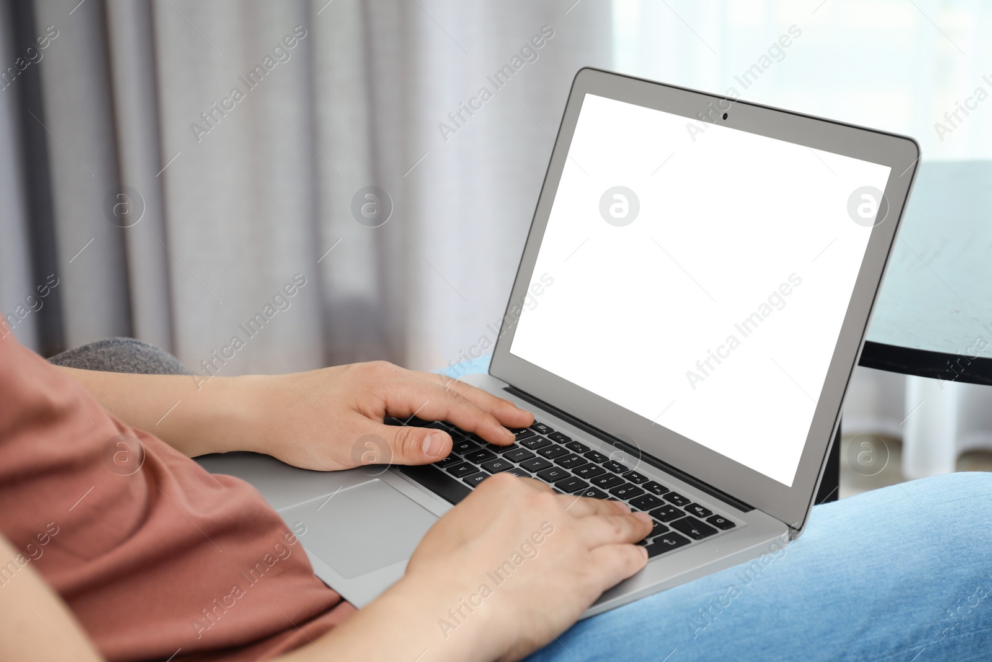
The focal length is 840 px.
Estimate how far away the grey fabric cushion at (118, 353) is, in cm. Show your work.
Opposite edges: (48, 360), (186, 369)
Physical span ≈ 13.9 cm
Span in pixels = √((186 - 48)² + (369 - 360)²) = 138 px
Distance from the camera = focal length · physical span / span in pixels = 840 · 13.9 / 138 = 84.6 cm
